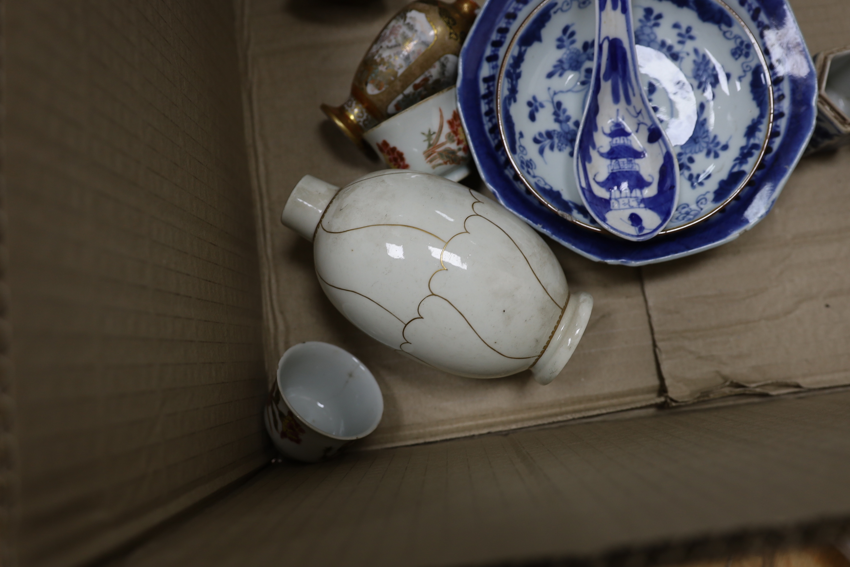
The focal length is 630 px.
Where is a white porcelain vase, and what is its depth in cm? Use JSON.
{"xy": [439, 274], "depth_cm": 26.1}
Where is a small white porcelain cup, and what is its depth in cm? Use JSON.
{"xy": [320, 402], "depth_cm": 33.0}
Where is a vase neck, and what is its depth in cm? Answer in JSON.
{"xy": [307, 206], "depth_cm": 29.1}
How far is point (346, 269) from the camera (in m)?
0.27
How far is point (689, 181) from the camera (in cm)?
32.4
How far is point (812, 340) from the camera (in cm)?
33.9
